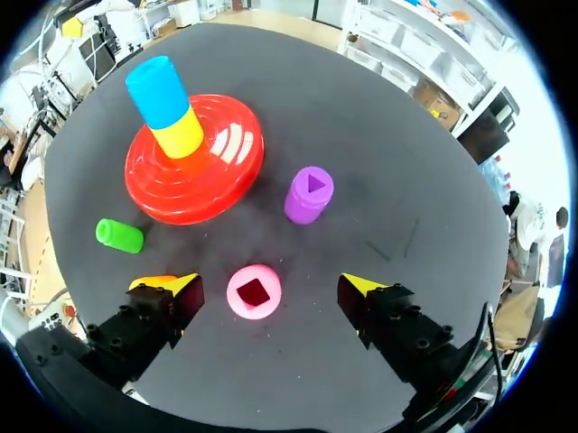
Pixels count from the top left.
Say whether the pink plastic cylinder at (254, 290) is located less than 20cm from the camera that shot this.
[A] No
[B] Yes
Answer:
B
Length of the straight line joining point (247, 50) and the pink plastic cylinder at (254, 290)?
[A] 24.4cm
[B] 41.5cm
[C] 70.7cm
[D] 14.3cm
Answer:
B
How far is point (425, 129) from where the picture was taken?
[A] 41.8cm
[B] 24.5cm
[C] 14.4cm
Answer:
B
